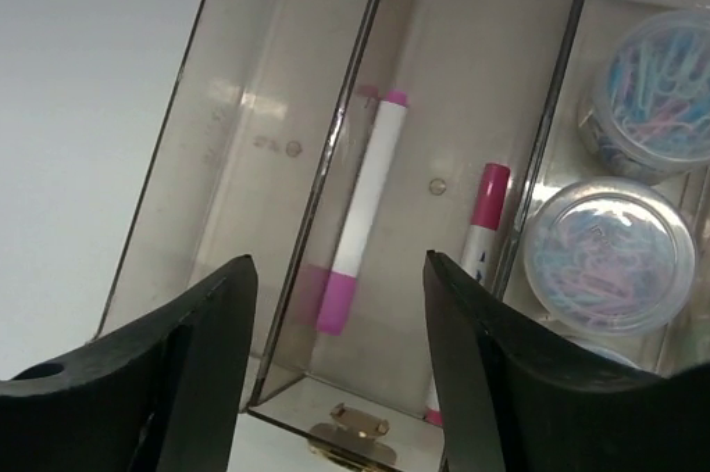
From the hand's current position, the pink cap at x=496, y=177 is to the right.
The along-axis distance from the fingertips to the pink marker at x=338, y=296 works out to 55 mm.
